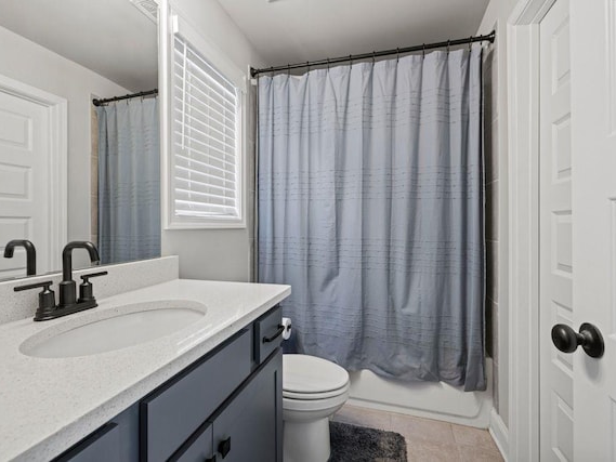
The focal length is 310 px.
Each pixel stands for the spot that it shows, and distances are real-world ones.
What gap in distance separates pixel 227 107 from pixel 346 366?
178 cm

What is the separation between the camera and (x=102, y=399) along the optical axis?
0.45 metres

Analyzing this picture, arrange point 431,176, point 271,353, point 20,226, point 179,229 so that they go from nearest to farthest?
1. point 20,226
2. point 271,353
3. point 179,229
4. point 431,176

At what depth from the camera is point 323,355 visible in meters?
1.99

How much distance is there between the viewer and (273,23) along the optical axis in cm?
196

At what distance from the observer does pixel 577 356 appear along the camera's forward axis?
698mm

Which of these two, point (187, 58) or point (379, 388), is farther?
point (379, 388)

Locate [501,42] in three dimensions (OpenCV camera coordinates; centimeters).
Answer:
(95, -92, 153)

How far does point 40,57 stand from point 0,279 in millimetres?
642

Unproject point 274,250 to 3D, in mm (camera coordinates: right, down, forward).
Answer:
(-226, 132, 2104)

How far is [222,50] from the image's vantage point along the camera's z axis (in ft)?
6.05

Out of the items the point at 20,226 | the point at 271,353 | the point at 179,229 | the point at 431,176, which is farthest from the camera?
the point at 431,176

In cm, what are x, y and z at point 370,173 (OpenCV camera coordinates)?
(39, -35, 193)

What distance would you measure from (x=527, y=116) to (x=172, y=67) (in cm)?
160

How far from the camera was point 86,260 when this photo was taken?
106 cm

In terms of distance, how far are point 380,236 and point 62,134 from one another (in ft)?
5.12

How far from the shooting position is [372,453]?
5.17 ft

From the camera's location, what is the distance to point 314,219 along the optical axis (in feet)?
6.64

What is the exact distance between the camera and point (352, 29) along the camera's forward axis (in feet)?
6.62

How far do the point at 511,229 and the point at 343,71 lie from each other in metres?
1.34

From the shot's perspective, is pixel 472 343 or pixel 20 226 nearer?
pixel 20 226

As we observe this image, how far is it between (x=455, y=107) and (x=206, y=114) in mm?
1395

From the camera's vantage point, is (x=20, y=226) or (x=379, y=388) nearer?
(x=20, y=226)
